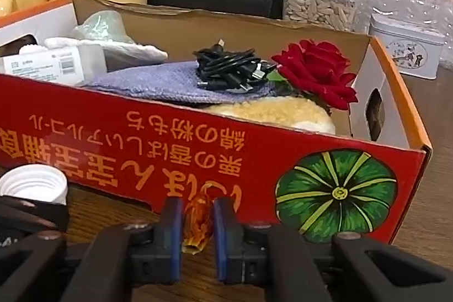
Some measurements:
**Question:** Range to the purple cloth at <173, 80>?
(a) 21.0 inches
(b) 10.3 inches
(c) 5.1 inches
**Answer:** (b)

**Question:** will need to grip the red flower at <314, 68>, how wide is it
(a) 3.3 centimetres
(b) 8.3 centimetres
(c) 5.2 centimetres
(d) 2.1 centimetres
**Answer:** (c)

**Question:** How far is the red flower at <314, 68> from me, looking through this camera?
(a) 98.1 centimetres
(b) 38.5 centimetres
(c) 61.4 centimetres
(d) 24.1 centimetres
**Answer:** (d)

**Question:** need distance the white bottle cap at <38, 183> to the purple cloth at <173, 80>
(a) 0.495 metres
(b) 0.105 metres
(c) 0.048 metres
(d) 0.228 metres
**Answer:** (b)

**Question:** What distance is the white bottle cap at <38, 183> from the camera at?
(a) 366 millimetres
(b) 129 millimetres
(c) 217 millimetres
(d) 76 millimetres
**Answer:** (c)

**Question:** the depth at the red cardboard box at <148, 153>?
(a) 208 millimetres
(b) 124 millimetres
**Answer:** (a)

